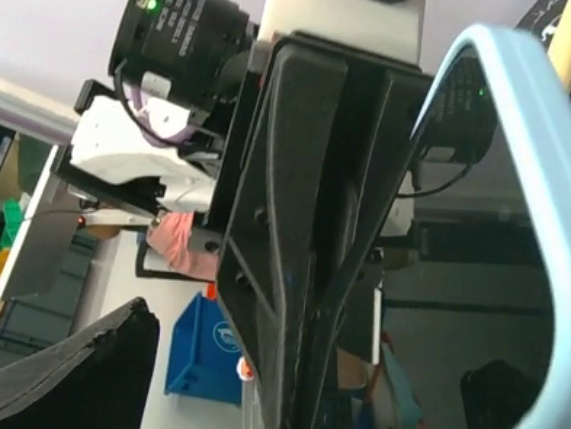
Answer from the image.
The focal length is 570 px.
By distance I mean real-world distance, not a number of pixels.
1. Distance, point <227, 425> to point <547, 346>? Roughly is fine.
238 cm
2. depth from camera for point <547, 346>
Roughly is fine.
Looks like 46 cm.
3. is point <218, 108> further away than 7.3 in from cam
yep
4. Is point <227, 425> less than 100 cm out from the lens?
nope
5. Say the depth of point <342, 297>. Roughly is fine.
About 18 cm.
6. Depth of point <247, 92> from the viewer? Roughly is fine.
20 cm, roughly.
